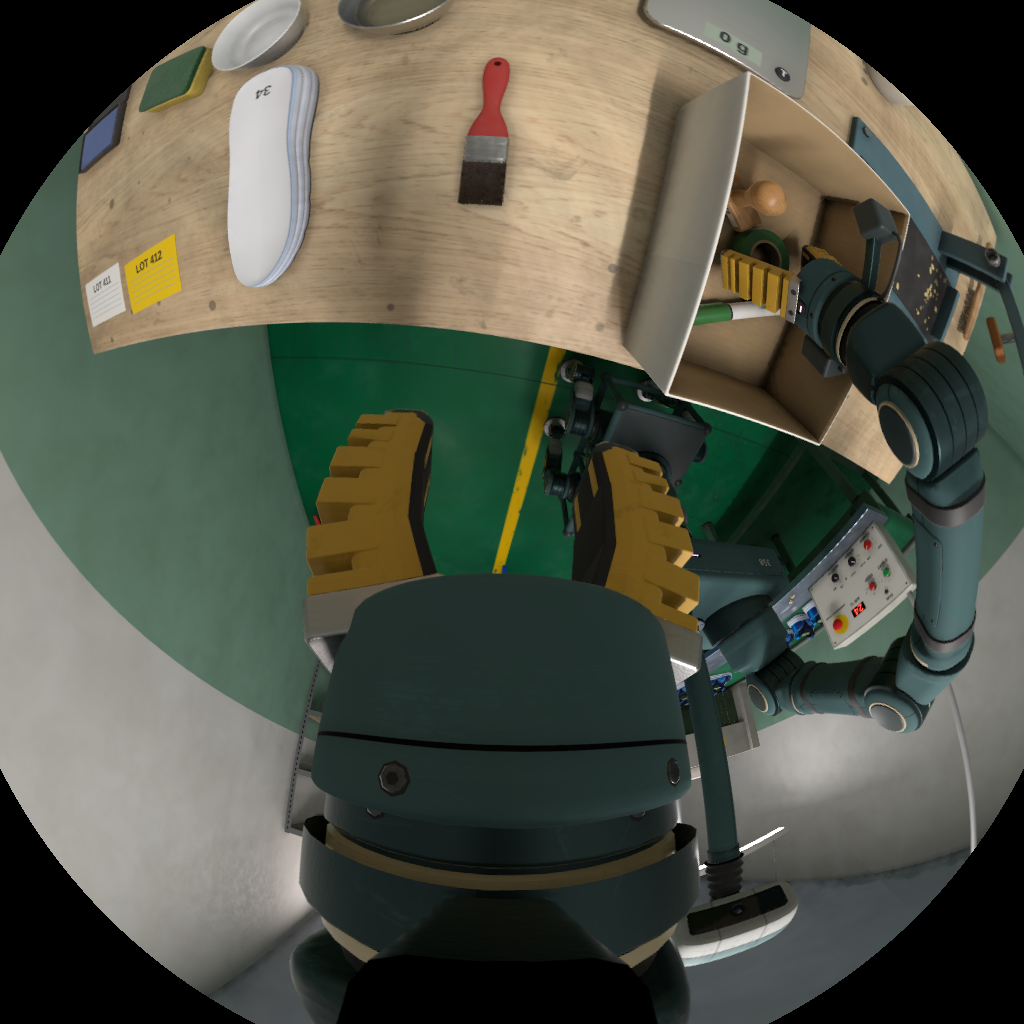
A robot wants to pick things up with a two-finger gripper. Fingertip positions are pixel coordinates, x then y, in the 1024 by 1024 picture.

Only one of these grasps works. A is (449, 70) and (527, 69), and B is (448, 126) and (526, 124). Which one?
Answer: B

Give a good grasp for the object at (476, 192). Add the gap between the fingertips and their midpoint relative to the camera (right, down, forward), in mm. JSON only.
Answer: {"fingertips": [[453, 127], [523, 128]], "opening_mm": 57, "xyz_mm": [-19, -311, 152]}

